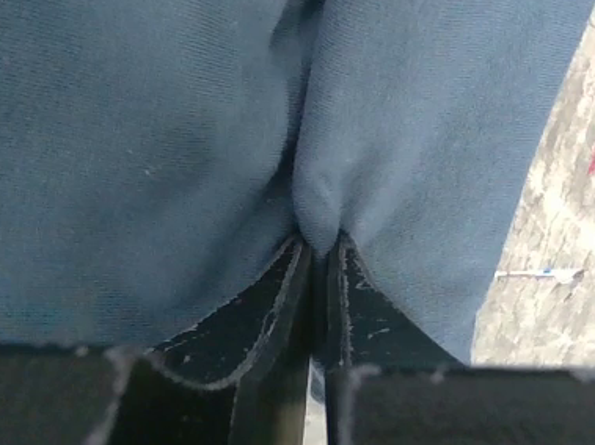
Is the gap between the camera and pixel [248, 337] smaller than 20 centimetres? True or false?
True.
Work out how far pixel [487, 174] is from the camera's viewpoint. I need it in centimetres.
Around 16.8 centimetres.
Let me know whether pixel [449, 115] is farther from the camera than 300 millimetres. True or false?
False.
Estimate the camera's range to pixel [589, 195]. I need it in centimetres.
20.9 centimetres or so.
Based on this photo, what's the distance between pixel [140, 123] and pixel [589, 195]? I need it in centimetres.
About 15.9 centimetres apart.
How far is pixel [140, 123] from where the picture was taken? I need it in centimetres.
Approximately 12.2 centimetres.
